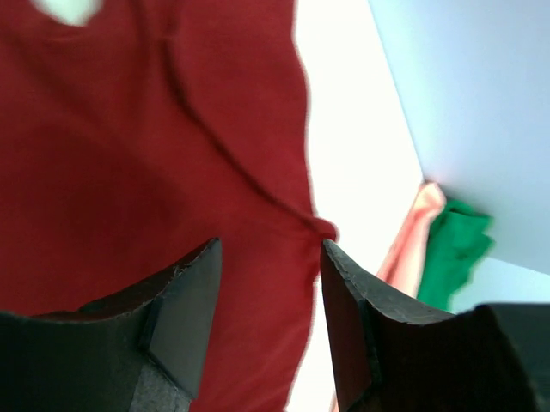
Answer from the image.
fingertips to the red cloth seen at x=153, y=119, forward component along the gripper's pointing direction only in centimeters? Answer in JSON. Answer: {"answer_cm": 3.8}
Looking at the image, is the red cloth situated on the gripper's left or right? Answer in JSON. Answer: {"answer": "left"}
